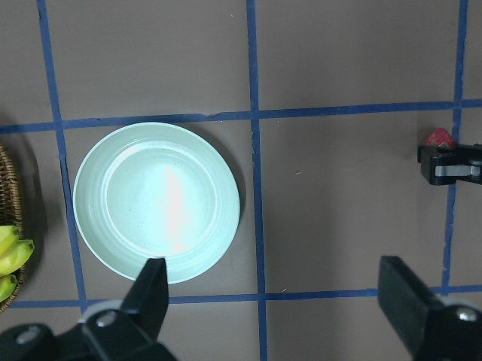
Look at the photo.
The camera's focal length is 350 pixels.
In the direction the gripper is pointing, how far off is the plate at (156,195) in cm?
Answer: Still 27.1 centimeters.
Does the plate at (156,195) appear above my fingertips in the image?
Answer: Yes.
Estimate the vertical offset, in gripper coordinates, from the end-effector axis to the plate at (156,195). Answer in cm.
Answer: It's 3.8 centimeters down in the gripper's frame.
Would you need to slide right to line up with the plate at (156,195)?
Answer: No.
